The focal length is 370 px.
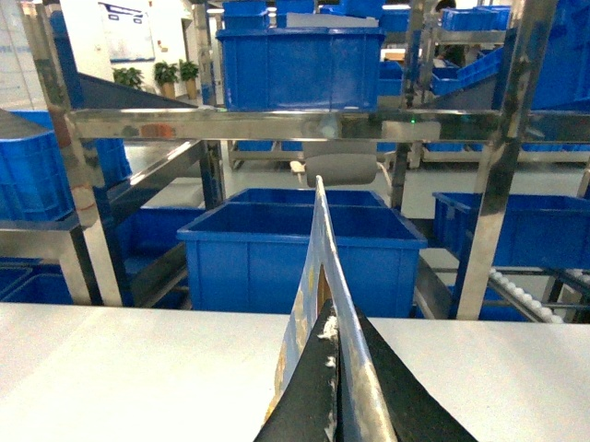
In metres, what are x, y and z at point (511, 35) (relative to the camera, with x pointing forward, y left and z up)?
(0.469, -0.260, 0.247)

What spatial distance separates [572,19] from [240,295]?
694mm

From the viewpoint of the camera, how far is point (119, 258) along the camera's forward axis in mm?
668

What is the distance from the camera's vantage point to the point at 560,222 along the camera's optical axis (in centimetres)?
101.0

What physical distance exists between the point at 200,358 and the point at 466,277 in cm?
44.3

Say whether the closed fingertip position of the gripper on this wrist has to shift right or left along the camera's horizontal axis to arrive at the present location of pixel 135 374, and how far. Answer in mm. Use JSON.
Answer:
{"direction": "left", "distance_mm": 258}

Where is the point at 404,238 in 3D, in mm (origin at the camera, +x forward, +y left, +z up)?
(780, -206, -18)

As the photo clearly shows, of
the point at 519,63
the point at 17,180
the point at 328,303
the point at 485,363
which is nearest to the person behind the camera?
the point at 328,303

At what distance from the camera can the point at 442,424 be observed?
6.1cm

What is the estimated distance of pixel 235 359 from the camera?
568 mm

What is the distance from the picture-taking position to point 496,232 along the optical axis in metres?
0.568

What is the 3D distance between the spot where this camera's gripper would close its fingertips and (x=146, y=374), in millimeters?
537

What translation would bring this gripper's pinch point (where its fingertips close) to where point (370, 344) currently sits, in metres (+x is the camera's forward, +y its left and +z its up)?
(-0.023, -0.005, -0.001)

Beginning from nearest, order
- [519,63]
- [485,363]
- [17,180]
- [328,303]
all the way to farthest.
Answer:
[328,303] → [519,63] → [485,363] → [17,180]

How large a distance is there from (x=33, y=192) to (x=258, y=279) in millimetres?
435

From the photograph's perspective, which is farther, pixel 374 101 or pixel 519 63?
pixel 374 101

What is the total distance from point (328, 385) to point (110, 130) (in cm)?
58.9

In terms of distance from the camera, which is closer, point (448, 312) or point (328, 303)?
point (328, 303)

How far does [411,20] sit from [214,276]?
883 millimetres

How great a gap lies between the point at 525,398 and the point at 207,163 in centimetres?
111.2

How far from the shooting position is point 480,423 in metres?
0.475

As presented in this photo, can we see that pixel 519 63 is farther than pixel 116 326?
No

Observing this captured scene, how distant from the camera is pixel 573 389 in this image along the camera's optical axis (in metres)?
0.521

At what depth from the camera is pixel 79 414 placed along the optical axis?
47.9 cm

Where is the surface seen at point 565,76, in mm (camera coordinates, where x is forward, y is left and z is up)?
(550, -385, 228)

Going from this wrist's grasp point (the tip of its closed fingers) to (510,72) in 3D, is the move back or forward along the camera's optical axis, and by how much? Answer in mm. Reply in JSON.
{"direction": "forward", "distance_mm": 374}

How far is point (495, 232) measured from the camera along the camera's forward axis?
56.9 centimetres
